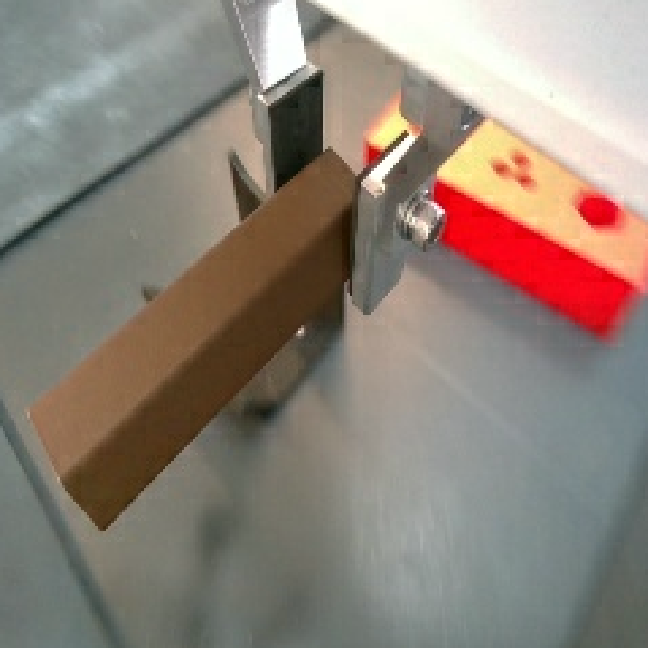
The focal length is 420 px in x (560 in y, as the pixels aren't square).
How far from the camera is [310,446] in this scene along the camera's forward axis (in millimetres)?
301

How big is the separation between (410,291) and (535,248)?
0.325ft

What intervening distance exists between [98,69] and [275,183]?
41.0cm

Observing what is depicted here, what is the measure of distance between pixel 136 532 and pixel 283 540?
0.098m

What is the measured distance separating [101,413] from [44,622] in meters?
0.194

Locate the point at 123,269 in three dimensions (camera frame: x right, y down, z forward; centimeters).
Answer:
(-18.6, -3.8, 38.5)

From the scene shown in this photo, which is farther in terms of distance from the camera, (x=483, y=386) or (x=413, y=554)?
(x=483, y=386)

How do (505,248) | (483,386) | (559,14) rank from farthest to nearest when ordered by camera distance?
(505,248) > (483,386) > (559,14)

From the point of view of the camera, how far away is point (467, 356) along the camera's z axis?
1.091ft

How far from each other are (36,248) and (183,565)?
290 mm

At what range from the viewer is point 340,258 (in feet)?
0.440

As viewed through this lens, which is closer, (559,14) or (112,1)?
(559,14)

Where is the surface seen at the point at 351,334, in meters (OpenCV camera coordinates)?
(0.022, 0.007, 0.345)

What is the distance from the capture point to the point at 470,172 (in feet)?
1.173

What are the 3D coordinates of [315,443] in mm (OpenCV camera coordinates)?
(-6, 64, 302)

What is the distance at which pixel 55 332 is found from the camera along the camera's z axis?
0.353 meters

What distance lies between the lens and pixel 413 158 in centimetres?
10.7

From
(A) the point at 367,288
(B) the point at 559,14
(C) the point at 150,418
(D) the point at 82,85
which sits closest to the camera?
(B) the point at 559,14

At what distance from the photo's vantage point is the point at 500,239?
1.145ft

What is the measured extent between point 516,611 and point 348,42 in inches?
20.79

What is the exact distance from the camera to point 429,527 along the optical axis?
273 millimetres

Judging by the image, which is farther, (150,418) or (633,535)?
(633,535)

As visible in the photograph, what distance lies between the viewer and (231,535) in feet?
0.895
